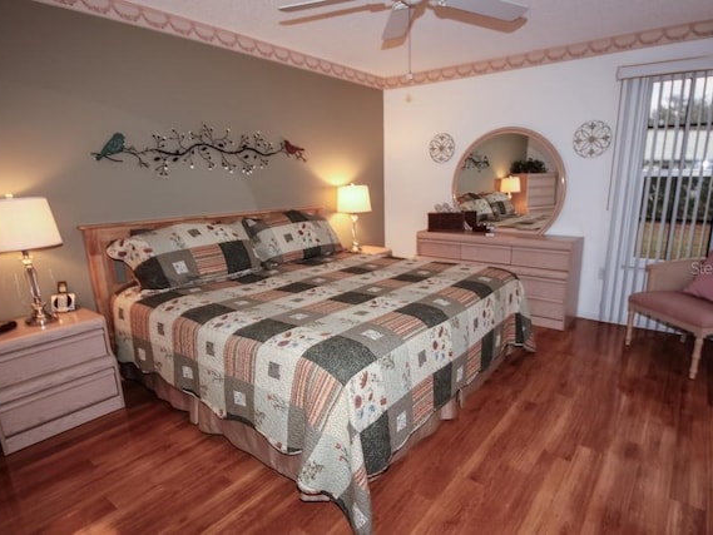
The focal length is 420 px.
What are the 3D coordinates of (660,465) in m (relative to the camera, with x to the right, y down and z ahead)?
(1.42, 0.92, 1.92)

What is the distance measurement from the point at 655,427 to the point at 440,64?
11.4ft

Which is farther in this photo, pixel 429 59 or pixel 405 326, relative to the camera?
pixel 429 59

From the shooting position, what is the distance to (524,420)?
2300 millimetres

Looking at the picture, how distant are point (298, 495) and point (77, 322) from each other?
1.51 m

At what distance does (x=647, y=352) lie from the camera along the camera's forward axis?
311cm

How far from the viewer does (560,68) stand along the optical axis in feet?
11.8

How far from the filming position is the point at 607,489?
5.87 feet

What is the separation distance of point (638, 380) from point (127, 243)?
3.37 metres

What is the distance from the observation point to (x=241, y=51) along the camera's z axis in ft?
10.8

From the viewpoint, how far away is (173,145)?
301 cm

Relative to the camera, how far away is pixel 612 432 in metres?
2.17

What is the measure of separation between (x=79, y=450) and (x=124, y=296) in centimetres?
86

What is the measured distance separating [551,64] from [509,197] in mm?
1199

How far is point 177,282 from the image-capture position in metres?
2.57

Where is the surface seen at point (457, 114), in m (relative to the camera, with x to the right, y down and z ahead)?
(1.05, -1.57, 4.28)

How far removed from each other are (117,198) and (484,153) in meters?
3.26

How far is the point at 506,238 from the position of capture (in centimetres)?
384

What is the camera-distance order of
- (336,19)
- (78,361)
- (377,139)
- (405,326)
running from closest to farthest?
(405,326) < (78,361) < (336,19) < (377,139)

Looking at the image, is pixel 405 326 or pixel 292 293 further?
pixel 292 293

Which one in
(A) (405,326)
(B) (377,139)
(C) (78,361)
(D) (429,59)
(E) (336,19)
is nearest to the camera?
(A) (405,326)

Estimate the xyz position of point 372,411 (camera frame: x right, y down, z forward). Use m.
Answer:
(0.06, 0.57, 1.64)

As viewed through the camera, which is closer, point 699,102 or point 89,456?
point 89,456
